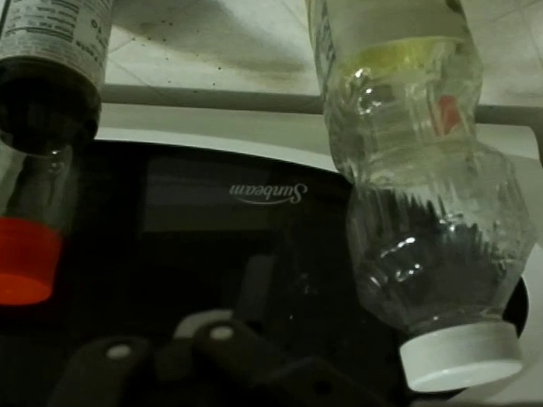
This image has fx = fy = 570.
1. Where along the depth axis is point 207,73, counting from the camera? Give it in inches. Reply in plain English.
Roughly 14 in from the viewpoint.
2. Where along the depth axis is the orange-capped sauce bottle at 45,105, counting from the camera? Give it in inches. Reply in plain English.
Roughly 10 in from the viewpoint.
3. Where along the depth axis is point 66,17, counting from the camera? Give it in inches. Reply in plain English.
Roughly 10 in from the viewpoint.
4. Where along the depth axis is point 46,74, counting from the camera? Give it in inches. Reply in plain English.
Roughly 10 in from the viewpoint.
